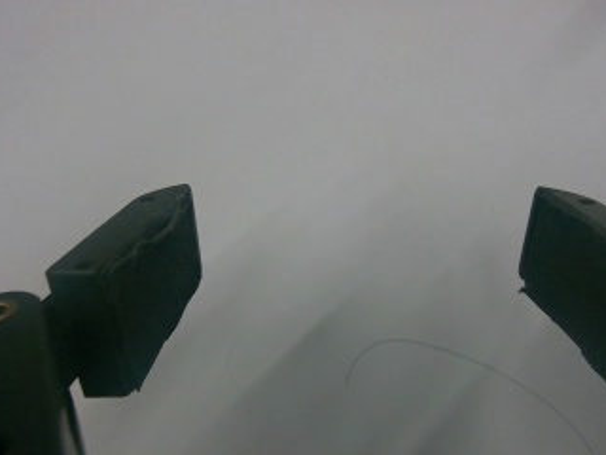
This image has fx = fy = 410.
1. Q: distance between the point at <400, 309> and the point at <510, 101>, in millimetres? Tell me briefly.
roughly 99 mm
2. Would the point at <510, 101> be farther from the viewpoint than the point at <597, 347>?
Yes.
3. Using depth, how far is the point at <260, 109> from the point at <597, 347>, in millimetres? Tell me briefly.
Somewhere around 155 mm.
4. Would the point at <389, 131> be more than 100 mm from the camera in this shot?
Yes.
5. Guess how far the point at <400, 309> is from the lens. In millimetres, please. Tell me briefly.
Around 123 mm.
6. How far does the point at <33, 198> sit from the point at <59, 152>, in millimetres? Answer in a sentence.
They're about 26 mm apart.
7. From the camera, how far is the point at <33, 198>, in millimetres? Tell me briefly.
185 mm from the camera.
8. Give me the range from the camera to the point at <59, 152>. In millimetres, please. Answer in a sentence.
The point at <59, 152> sits about 199 mm away.
